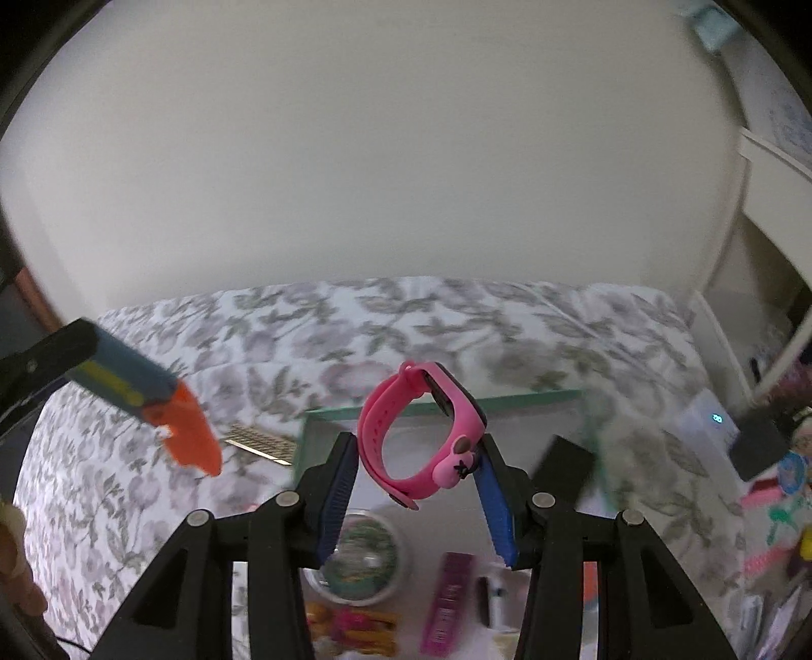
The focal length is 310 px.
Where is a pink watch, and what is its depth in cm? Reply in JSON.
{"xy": [452, 464], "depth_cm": 9.7}
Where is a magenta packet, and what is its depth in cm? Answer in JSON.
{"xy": [444, 620], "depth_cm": 14.8}
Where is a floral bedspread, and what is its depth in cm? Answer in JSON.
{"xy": [212, 337], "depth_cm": 37.3}
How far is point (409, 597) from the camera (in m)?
0.169
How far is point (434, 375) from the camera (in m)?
0.127
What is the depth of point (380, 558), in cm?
16.6
